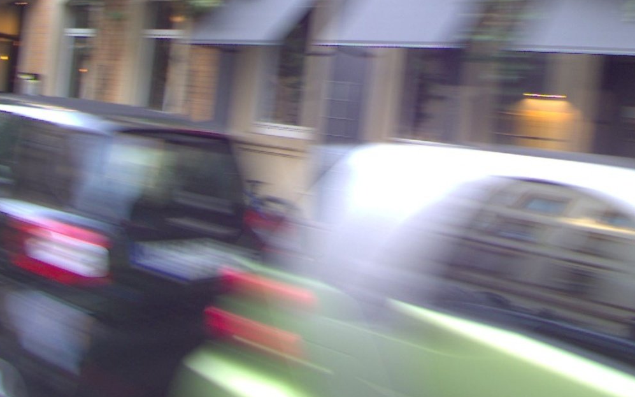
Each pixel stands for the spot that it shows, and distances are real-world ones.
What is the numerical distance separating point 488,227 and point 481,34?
360 cm

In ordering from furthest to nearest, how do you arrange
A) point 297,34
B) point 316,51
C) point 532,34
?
point 297,34
point 316,51
point 532,34

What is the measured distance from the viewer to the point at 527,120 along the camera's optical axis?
6.02 meters

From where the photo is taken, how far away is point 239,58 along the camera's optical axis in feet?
28.4

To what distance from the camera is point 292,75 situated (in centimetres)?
977

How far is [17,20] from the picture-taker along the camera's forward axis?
43.6 feet

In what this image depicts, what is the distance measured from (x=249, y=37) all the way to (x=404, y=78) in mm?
1827

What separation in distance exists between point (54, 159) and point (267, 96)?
597 centimetres

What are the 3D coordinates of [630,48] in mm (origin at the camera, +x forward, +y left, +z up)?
(4590, -2441, 1126)

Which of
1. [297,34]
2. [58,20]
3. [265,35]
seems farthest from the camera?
[58,20]

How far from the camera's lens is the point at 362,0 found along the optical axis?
7.38 metres

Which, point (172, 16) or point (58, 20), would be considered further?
point (58, 20)

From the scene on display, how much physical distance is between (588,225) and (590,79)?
476 cm

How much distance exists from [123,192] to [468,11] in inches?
160

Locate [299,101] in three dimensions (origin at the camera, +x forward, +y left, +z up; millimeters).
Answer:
(8764, 226, 1302)

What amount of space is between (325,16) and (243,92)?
160cm

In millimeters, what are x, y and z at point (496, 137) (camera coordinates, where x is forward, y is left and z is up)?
(6197, -1825, 589)

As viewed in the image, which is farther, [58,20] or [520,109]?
[58,20]

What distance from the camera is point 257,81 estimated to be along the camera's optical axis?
8.60 metres

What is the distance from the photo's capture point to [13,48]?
43.7ft

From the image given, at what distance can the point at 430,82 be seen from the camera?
12537mm

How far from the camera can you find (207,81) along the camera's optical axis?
29.8 feet

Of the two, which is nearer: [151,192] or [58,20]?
[151,192]
